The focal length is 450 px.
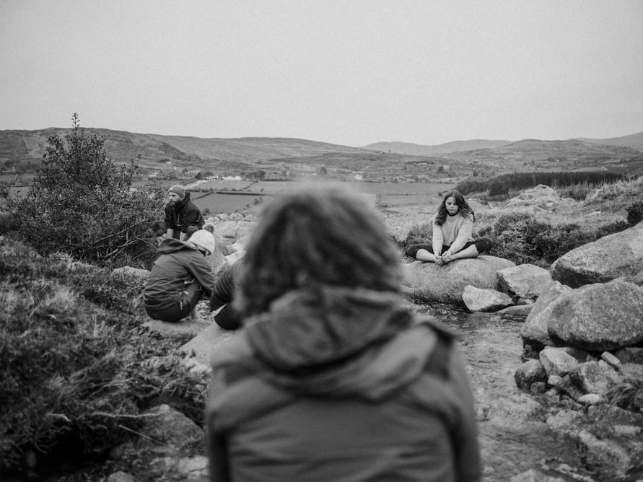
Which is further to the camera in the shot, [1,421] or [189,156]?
[189,156]

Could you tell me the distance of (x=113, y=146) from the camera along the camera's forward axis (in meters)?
52.8

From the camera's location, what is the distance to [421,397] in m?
1.21

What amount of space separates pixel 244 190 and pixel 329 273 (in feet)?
96.6

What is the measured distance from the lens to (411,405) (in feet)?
3.97

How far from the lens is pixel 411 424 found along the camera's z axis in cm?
122

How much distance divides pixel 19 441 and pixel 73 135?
356 inches

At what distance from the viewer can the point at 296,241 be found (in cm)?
124

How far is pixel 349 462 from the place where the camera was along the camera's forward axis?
120 centimetres

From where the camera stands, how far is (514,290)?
8041 mm

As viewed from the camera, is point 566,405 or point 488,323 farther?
point 488,323

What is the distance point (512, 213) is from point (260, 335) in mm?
12658

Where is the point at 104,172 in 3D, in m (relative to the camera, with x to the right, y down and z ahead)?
(-4.87, -1.55, 10.12)

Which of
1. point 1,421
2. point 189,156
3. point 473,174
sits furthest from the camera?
point 189,156

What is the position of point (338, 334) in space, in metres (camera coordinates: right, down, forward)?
(0.04, 0.24, 1.14)

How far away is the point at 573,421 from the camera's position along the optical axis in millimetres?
4069

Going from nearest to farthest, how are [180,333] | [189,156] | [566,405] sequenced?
[566,405] → [180,333] → [189,156]

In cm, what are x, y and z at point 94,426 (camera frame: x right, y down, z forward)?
(-161, 131, 320)

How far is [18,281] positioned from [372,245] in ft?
15.3

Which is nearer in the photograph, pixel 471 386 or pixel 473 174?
pixel 471 386

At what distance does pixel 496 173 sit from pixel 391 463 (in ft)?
141

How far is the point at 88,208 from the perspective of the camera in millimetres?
8948

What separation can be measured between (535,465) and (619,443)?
75 cm
